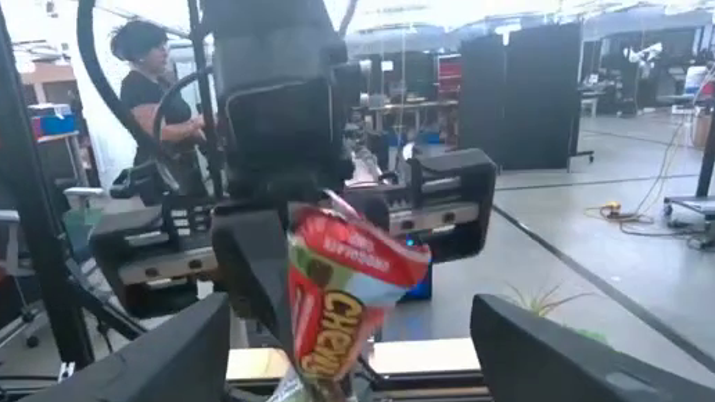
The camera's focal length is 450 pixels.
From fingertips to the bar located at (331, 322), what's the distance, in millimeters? 27
